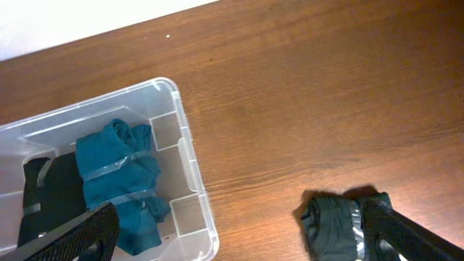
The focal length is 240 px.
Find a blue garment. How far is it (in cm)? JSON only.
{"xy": [112, 144], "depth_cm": 40.2}
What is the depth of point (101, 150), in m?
0.41
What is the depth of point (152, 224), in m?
0.41
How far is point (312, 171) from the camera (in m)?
0.46
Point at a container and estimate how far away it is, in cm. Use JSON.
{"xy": [40, 136], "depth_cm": 41.7}
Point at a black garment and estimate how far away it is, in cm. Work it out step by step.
Pixel: (59, 196)
Edge pixels: (23, 203), (83, 194)
Apparent span = √((83 - 23)² + (203 - 194)²) = 61 px
Real span ≈ 10.9 cm
Distance = focal length · real span / apparent span = 240 · 10.9 / 61 = 42.9 cm
